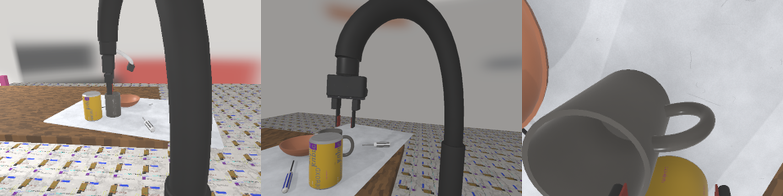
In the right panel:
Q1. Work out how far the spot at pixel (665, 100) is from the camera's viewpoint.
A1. 19.8 cm

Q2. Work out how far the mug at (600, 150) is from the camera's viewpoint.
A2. 19.9 cm

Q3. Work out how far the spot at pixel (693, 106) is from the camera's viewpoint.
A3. 17.6 cm

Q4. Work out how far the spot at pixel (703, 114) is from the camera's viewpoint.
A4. 15.4 cm

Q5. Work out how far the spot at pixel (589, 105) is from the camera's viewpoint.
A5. 12.7 cm

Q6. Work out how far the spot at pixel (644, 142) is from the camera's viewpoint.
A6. 12.7 cm

